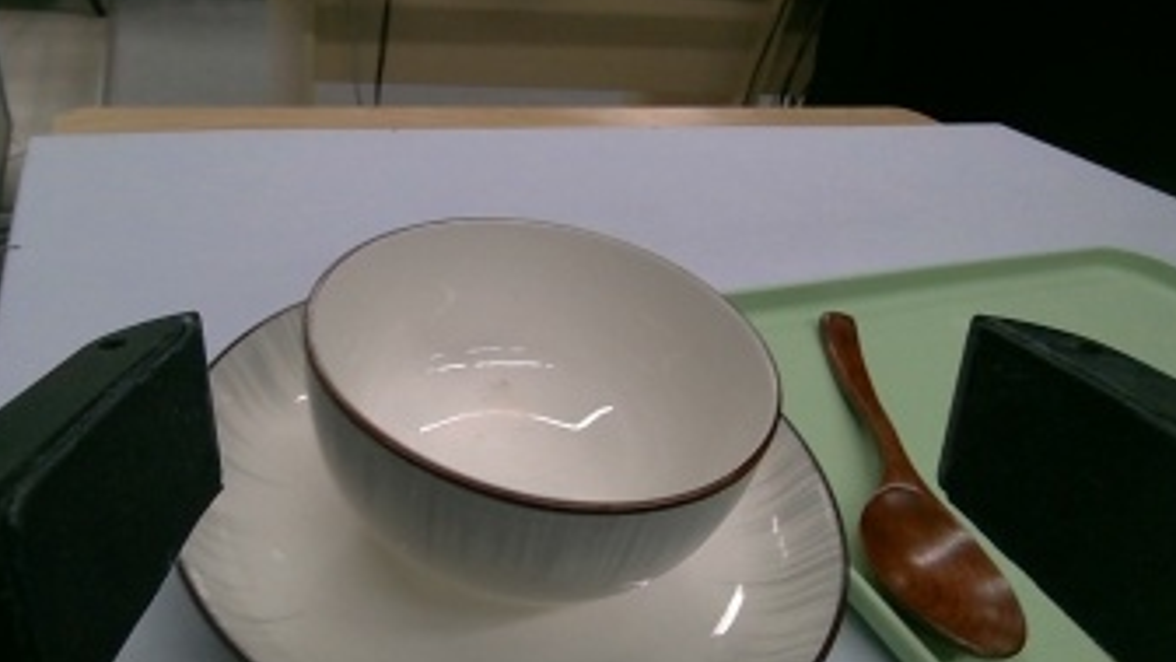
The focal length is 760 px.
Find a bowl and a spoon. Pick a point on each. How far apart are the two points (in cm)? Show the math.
Bowl: pixel (544, 380), depth ~ 23.6 cm
Spoon: pixel (939, 579), depth ~ 21.1 cm
Offset across the image ~ 12.2 cm
Depth offset = 23.6 - 21.1 = 2.5 cm
Total distance = sqrt(offset across the image**2 + depth offset**2) = sqrt(12.2**2 + 2.5**2) = 12.5 cm
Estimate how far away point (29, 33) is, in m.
2.54
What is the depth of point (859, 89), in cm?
154.5
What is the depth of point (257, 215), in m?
0.37
